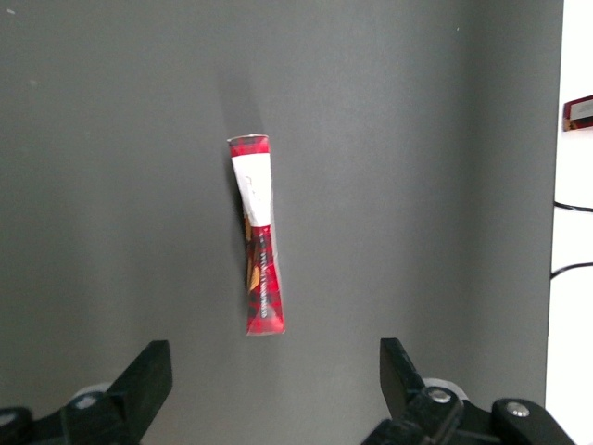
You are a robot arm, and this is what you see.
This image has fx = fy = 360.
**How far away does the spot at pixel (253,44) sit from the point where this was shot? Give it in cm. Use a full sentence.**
From the lens, the spot at pixel (253,44) is about 45.6 cm away.

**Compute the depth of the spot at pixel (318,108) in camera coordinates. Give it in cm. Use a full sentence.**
From the lens, the spot at pixel (318,108) is about 46.9 cm away.

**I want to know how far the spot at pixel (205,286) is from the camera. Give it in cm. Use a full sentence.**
The distance between the lens and the spot at pixel (205,286) is 48.9 cm.

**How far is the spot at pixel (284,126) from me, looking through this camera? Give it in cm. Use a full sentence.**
In this image, the depth of the spot at pixel (284,126) is roughly 47.0 cm.

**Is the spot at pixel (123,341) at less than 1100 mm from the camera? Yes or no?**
yes

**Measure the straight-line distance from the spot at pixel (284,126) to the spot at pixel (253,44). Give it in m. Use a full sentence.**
The straight-line distance between the spot at pixel (284,126) and the spot at pixel (253,44) is 0.110 m.

